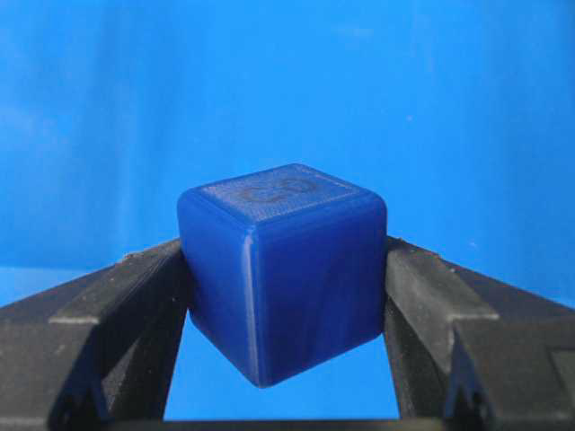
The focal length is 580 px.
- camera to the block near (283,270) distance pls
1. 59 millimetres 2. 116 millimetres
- 2. 116 millimetres
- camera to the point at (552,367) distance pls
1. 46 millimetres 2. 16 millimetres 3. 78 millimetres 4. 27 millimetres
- 3. 78 millimetres
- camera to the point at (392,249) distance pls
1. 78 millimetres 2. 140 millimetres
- 2. 140 millimetres
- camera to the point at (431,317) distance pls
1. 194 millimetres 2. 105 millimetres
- 2. 105 millimetres
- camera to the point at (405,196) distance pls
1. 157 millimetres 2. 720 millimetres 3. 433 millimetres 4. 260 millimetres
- 3. 433 millimetres
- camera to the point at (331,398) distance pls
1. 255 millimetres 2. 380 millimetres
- 2. 380 millimetres
